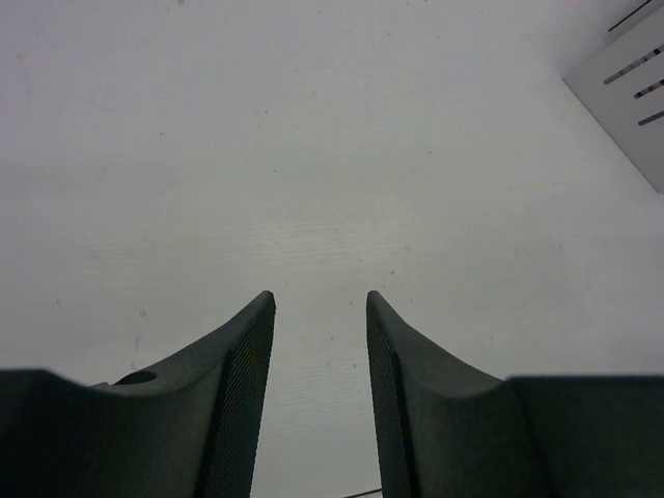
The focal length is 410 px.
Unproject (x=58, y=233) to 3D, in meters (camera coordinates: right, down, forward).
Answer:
(-0.220, -0.014, 0.315)

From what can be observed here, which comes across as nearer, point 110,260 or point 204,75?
point 110,260

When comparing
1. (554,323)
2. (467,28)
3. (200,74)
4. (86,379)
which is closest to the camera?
(86,379)

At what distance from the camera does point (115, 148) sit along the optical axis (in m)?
0.337

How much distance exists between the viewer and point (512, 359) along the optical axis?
406 millimetres

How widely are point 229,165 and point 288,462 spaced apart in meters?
0.260

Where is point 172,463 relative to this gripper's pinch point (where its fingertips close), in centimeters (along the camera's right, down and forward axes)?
(-1.7, 0.7, -8.8)

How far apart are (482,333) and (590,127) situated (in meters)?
0.296

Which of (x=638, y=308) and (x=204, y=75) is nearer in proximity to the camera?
(x=204, y=75)

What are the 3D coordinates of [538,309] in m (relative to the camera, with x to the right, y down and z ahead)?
(0.212, 0.061, 0.424)

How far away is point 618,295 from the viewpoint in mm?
456

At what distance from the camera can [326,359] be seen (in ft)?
1.171

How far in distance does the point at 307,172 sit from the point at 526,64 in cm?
30.7

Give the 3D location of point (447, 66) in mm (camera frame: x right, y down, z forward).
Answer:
(120, -204, 443)

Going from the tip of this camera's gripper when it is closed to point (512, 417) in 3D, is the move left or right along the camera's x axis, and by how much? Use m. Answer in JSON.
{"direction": "right", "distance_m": 0.024}

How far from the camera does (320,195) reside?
0.379 m

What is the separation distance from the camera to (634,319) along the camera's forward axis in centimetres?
45.6

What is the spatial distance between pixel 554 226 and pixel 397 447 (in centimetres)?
44.1

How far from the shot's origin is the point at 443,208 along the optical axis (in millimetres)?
413

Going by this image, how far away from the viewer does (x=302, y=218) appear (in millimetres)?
371

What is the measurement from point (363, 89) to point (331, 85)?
3.4 cm

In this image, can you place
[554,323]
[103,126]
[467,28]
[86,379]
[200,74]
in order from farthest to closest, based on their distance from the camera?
1. [467,28]
2. [554,323]
3. [200,74]
4. [103,126]
5. [86,379]

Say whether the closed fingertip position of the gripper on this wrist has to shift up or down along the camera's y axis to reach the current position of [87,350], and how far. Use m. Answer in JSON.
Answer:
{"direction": "down", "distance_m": 0.051}

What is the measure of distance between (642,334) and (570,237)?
0.141m

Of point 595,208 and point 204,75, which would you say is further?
point 595,208

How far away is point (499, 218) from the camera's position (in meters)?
0.429

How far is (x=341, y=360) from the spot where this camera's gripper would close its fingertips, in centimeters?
22.4
